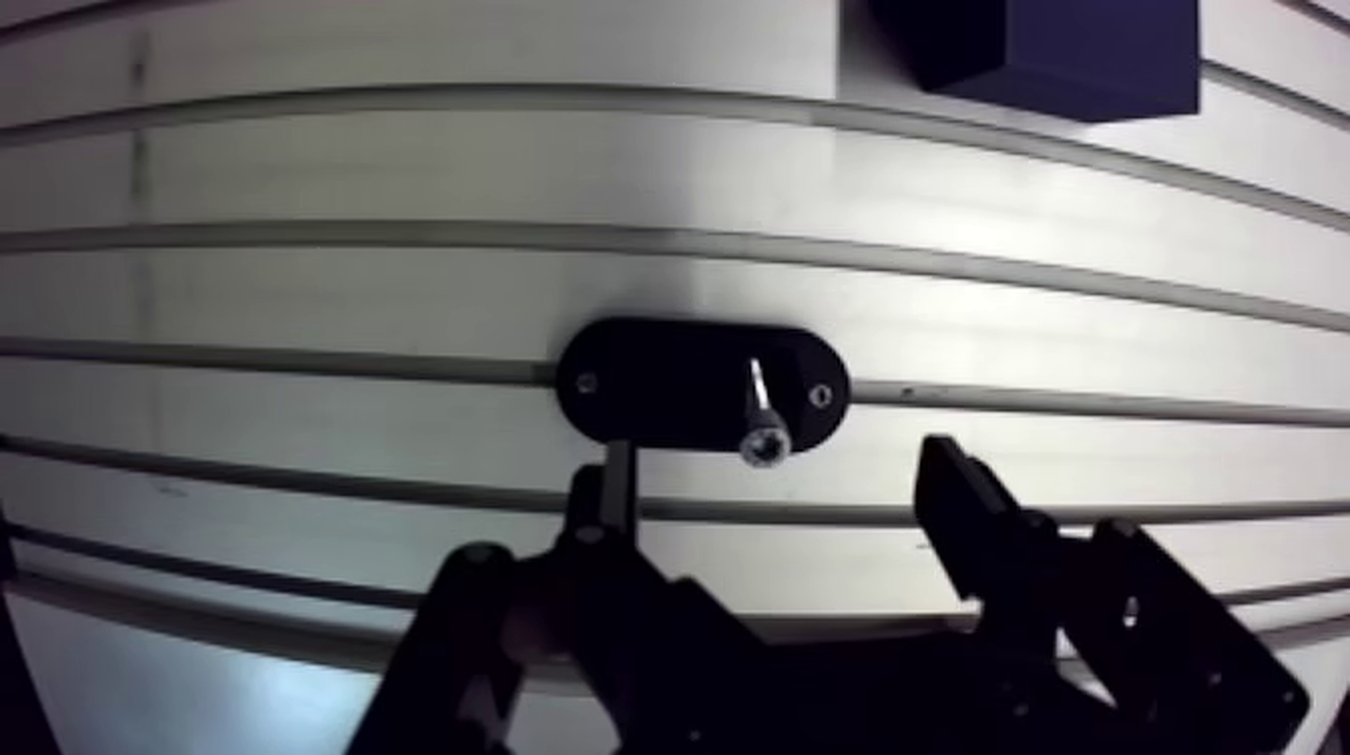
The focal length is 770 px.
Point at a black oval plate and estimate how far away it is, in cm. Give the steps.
Pixel: (653, 382)
Endpoints: (553, 377), (850, 393)
Apparent span = sqrt((850 - 553)**2 + (393 - 377)**2) = 297 px
Real span ~ 10.5 cm
Depth = focal length * real span / apparent span = 770 * 10.5 / 297 = 27.2 cm
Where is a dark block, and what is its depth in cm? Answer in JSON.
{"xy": [1043, 53], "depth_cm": 18.2}
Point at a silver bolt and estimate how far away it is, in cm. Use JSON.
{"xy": [760, 418], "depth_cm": 23.0}
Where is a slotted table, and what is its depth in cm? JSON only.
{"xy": [302, 282], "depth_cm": 27.0}
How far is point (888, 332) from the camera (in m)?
0.27
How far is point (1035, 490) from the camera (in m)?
0.29
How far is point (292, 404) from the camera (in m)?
0.28
